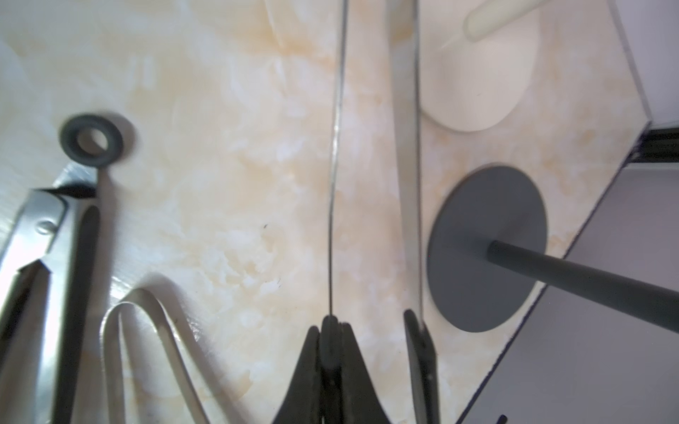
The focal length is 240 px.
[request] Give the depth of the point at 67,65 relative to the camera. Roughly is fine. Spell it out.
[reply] One hundred ten millimetres.
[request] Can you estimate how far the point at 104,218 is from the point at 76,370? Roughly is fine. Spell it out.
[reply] Seventy millimetres.
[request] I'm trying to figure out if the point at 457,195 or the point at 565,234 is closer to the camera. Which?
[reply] The point at 457,195.
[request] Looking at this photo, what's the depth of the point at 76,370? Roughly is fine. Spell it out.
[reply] One hundred seventeen millimetres.
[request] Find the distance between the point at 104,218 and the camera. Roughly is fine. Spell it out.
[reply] One hundred twenty-one millimetres.
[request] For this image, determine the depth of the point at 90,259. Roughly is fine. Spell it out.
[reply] One hundred fifteen millimetres.
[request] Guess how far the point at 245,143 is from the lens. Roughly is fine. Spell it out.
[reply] One hundred thirty-nine millimetres.
